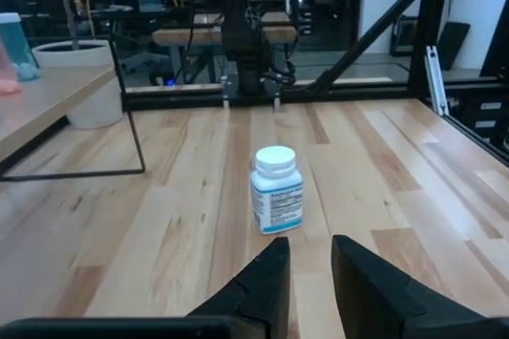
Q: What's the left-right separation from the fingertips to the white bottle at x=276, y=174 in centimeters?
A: The arm's lateral step to align the jaws with the white bottle at x=276, y=174 is 1.2 cm to the left.
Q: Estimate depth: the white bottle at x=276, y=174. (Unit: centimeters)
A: The estimated depth of the white bottle at x=276, y=174 from the camera is 32.9 cm.
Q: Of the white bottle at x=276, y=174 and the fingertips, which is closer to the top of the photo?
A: The white bottle at x=276, y=174 is nearer the top of the photo than the fingertips.
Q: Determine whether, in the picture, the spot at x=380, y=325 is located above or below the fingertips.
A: The spot at x=380, y=325 appears below the fingertips in the picture.
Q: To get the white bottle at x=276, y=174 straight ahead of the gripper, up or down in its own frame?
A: To aim directly at the white bottle at x=276, y=174, the end effector must shift, in its own frame, down.
